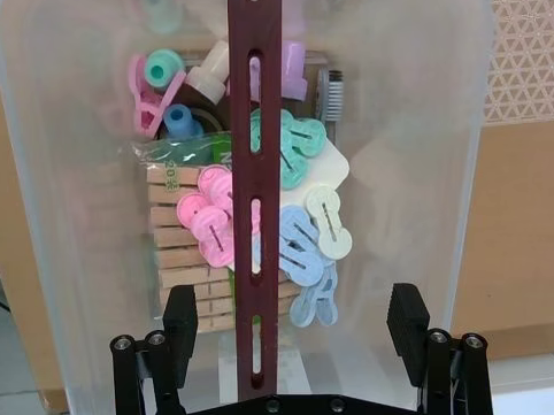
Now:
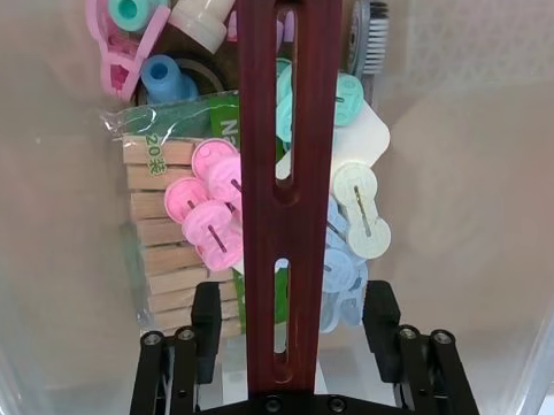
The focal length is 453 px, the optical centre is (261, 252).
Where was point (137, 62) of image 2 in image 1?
[161, 109]
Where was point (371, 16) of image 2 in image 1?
[330, 80]
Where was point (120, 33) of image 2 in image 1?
[149, 90]
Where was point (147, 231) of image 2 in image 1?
[162, 236]
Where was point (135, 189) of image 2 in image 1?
[154, 202]
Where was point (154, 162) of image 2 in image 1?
[170, 181]
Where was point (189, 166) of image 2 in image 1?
[196, 185]
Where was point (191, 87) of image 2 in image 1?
[199, 128]
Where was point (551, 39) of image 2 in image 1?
[466, 98]
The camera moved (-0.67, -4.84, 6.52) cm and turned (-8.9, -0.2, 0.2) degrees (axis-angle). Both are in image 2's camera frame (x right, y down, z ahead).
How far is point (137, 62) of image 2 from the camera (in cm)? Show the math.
Match in image 1: (161, 109)
Lens distortion: small
Without the rotation = (161, 109) rotated by (8.9, 0.2, -0.2) degrees = (156, 27)
Shift in y = 27 - 62 = -35 px
Pixels from centre = 27 - 252 = -225 px
Depth = (focal length · move down - pixels from centre · move ahead) / shift = (453 · (-4.84) - (-225) · 6.52) / (-35) = (-2192.52 - (-1467)) / (-35) = -725.52 / (-35) = 20.7 cm
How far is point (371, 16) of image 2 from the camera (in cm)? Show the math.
Match in image 1: (330, 80)
Lens distortion: small
Without the rotation = (330, 80) rotated by (8.9, 0.2, -0.2) degrees = (336, -7)
Shift in x = 336 - 371 = -35 px
Pixels from centre = 336 - 261 = 75 px
Depth = (focal length · move right - pixels from centre · move ahead) / shift = (453 · (-0.67) - 75 · 6.52) / (-35) = (-303.51 - 489) / (-35) = -792.51 / (-35) = 22.6 cm
